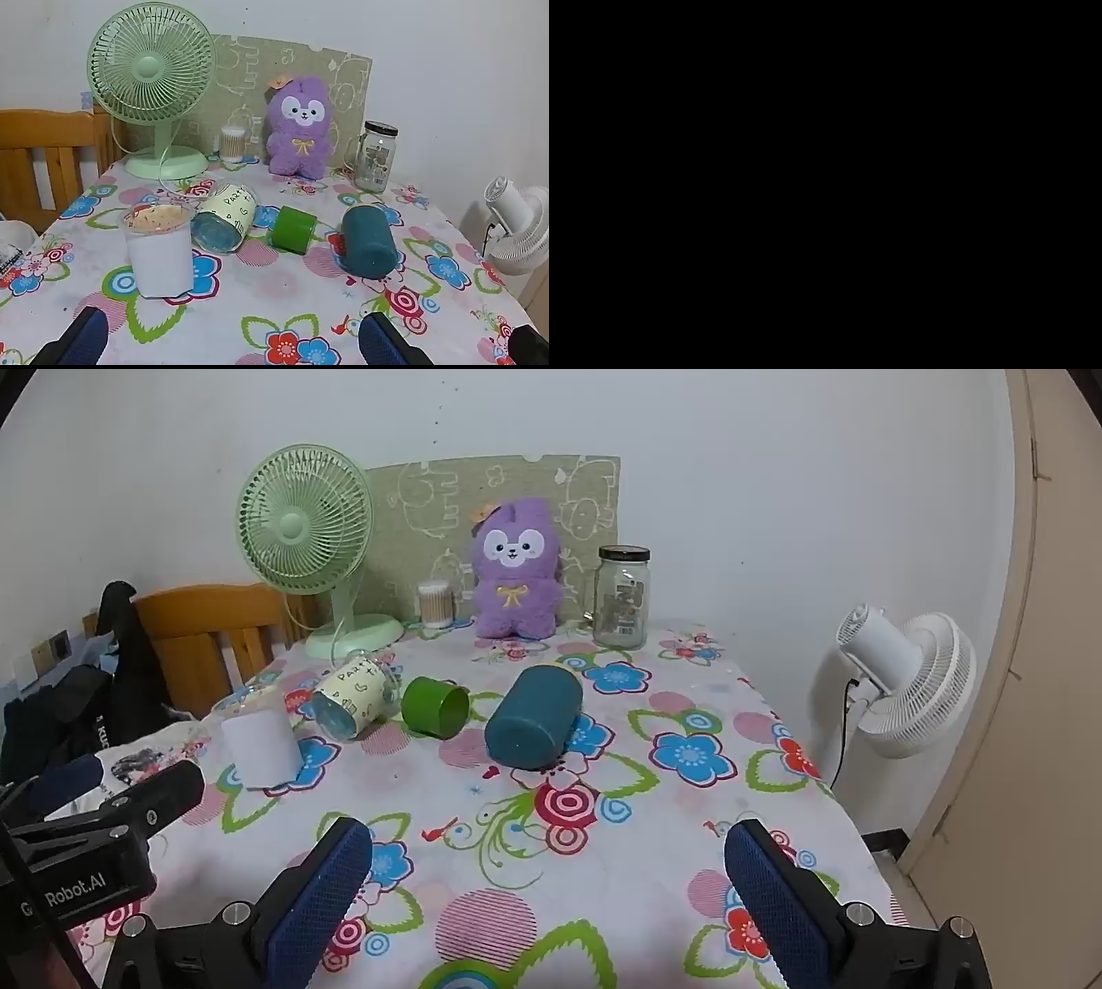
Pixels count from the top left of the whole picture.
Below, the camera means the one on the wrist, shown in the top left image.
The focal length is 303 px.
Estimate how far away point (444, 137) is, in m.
0.643
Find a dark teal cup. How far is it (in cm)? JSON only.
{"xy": [368, 242], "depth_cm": 32.2}
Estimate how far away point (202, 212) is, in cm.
34.4
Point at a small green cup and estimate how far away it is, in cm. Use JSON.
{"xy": [293, 230], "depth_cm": 36.0}
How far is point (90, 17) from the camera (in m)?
0.533
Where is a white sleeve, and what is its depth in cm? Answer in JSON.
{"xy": [160, 248], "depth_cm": 26.6}
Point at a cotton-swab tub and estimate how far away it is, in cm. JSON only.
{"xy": [232, 143], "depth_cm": 64.5}
